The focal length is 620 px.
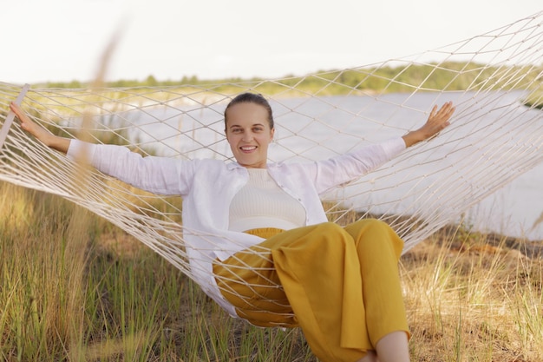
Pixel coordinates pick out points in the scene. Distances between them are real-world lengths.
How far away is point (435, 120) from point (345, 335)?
1.06 meters

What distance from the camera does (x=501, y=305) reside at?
235cm

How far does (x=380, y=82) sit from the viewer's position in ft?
57.3

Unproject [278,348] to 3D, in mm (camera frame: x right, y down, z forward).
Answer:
(24, 555, 2045)

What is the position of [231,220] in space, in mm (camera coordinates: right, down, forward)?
(-132, 131, 2025)

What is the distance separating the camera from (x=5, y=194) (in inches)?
126

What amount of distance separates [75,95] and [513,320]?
65.5 inches

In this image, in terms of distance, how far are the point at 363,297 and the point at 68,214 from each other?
2024 millimetres

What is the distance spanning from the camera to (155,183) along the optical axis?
204 centimetres

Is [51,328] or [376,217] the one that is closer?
[51,328]

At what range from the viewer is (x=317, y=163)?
2.27m

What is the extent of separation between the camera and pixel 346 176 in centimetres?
229

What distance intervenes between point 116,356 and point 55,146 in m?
0.67

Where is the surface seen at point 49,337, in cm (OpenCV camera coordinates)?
(-69, 48, 191)

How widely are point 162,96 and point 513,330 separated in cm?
730

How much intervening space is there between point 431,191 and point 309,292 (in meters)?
1.14

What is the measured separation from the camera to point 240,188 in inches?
81.4

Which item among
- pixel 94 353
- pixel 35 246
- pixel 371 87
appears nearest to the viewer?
pixel 94 353

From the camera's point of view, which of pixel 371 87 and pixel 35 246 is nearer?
pixel 35 246

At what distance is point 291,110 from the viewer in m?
2.44

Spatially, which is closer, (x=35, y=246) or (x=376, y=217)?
(x=35, y=246)

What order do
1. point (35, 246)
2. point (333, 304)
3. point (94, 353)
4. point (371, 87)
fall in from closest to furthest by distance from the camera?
1. point (333, 304)
2. point (94, 353)
3. point (35, 246)
4. point (371, 87)

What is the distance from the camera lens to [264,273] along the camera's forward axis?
168cm
